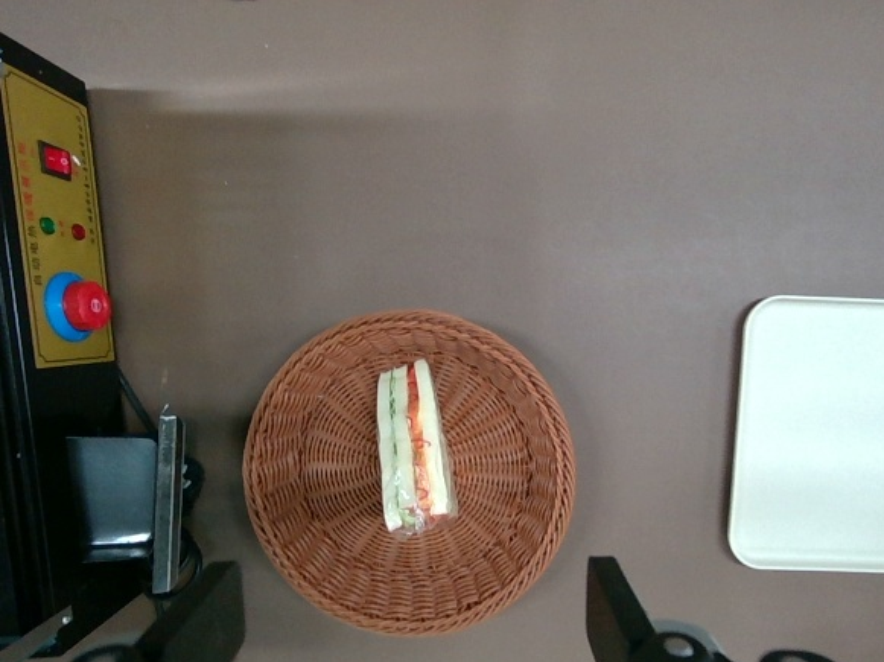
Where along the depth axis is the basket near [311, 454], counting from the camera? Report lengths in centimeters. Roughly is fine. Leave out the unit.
57
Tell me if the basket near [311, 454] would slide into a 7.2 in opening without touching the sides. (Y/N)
N
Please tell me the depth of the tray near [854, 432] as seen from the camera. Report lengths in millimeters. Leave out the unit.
566
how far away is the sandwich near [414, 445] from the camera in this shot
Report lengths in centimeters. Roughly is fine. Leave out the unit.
48
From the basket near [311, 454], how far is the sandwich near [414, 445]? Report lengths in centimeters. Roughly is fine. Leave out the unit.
14
